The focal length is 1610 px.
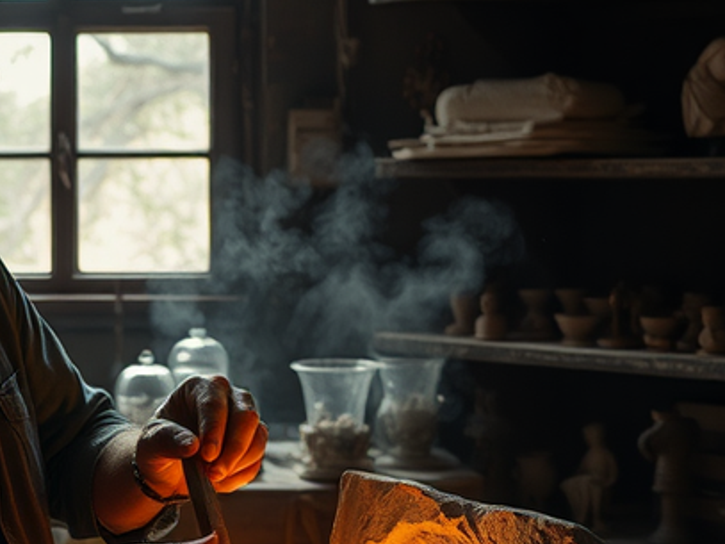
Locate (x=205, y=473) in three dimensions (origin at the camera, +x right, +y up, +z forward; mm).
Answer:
(-225, -290, 2307)

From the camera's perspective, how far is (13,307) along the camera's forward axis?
2541mm

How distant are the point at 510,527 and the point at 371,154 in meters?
2.53

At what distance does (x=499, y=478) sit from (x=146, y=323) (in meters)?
1.13

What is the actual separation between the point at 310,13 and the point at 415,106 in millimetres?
409

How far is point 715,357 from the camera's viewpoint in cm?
398

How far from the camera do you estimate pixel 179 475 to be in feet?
7.80

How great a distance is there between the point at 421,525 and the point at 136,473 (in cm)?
43

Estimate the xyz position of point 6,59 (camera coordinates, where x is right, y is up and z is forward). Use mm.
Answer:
(-1068, 638, 4798)

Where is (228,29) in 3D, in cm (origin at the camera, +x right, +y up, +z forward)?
(-40, 72, 480)

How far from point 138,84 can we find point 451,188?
984mm

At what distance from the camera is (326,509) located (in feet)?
13.6

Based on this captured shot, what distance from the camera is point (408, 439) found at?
14.3ft

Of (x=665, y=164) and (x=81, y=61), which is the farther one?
(x=81, y=61)

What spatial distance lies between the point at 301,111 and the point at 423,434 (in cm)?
101

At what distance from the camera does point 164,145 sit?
484cm

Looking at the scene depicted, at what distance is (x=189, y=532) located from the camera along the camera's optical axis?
4.37 metres

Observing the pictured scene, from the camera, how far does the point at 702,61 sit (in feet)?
13.6

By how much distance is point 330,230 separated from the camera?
4.75m
